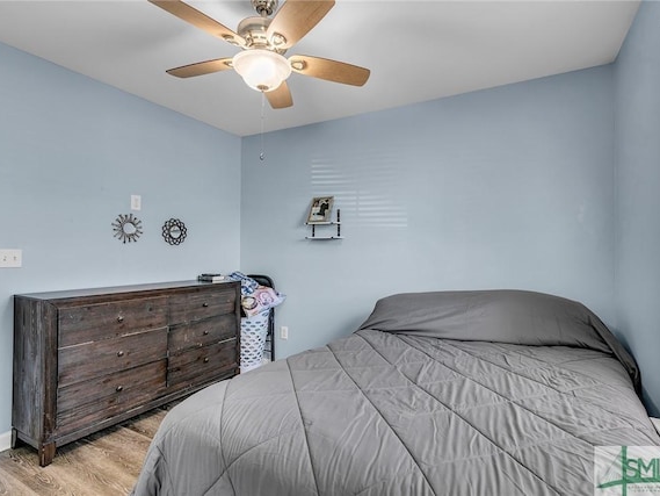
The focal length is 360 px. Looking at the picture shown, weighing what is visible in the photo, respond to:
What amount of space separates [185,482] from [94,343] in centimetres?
142

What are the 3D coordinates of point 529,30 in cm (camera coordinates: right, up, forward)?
(109, 119, 193)

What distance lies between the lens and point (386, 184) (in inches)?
119

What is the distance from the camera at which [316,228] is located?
3.38 metres

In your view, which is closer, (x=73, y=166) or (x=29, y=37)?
(x=29, y=37)

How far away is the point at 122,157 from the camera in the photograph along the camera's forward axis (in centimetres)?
279

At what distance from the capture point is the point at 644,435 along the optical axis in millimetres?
1039

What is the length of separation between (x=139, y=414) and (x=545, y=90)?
3559mm

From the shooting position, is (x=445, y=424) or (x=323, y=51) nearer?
(x=445, y=424)

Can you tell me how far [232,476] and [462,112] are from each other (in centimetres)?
274

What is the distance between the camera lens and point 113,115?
2726mm

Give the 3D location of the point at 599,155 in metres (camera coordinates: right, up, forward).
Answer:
(1.76, 0.60, 2.29)

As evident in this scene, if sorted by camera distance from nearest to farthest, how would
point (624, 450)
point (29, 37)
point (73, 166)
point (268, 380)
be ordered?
point (624, 450), point (268, 380), point (29, 37), point (73, 166)

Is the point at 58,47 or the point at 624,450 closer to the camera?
the point at 624,450

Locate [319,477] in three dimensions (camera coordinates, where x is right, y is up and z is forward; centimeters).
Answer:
(-3, -59, 93)

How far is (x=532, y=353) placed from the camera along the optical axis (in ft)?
6.21

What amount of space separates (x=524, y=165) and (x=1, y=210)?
3.35 meters

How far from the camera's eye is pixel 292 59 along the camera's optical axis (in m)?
1.70

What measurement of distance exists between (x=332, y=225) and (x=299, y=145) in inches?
34.1

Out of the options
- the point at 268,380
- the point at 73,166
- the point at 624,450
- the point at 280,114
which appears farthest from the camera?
the point at 280,114

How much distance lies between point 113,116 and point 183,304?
1.49 m

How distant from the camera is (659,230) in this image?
1.45 m

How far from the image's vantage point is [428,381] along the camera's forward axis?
4.94 feet
